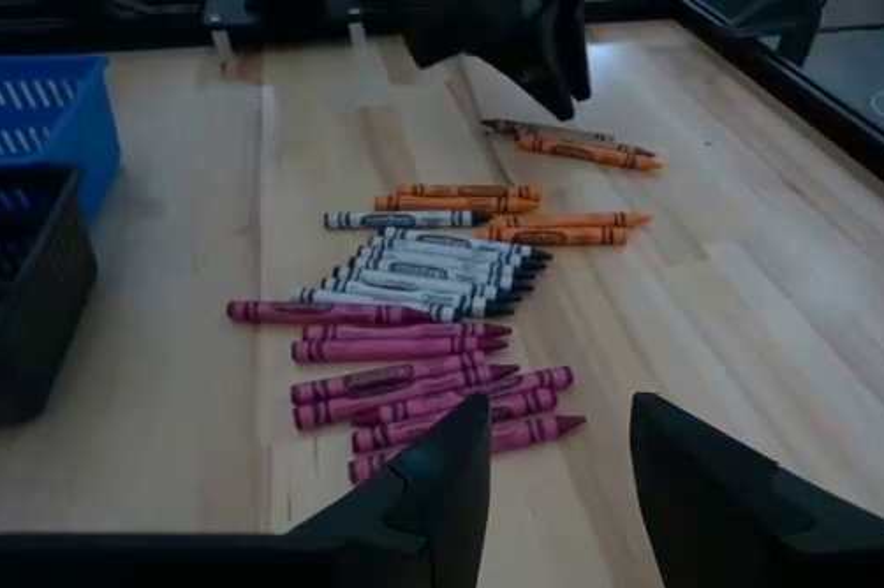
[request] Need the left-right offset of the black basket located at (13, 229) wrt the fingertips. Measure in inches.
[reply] 9.1 inches to the left.
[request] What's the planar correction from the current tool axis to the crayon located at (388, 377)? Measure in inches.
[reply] 2.3 inches to the left, then 1.9 inches down.
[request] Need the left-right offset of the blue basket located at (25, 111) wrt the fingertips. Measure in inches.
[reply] 11.1 inches to the left.
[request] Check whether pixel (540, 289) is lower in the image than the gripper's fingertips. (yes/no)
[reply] No.
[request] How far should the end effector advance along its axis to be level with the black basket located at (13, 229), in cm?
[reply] 15.4 centimetres.
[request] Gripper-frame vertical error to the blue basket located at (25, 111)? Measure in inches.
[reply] 2.1 inches up.
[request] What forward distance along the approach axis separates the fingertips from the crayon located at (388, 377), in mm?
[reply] 113 millimetres.
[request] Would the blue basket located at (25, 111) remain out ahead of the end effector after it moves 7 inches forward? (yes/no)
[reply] Yes.
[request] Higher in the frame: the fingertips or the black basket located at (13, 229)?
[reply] The black basket located at (13, 229).
